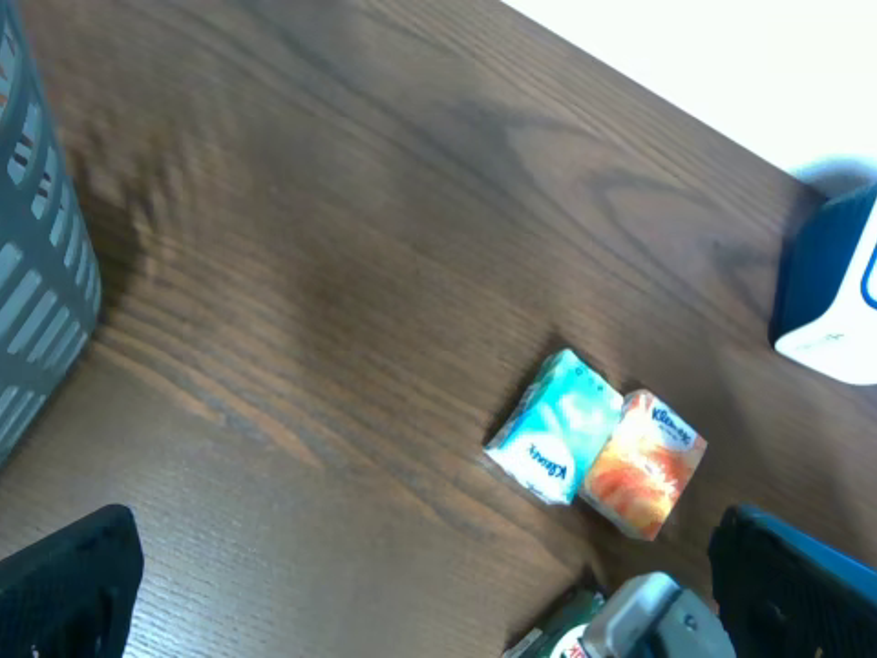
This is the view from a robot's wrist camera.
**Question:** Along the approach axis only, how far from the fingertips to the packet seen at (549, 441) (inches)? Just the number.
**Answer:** 7.8

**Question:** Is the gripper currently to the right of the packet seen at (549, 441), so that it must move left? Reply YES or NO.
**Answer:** NO

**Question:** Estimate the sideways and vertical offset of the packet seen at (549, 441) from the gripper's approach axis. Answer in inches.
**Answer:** right by 2.8, down by 5.0

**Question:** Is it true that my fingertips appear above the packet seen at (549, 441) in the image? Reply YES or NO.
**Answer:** NO

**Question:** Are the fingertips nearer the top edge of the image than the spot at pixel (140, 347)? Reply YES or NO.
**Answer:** NO

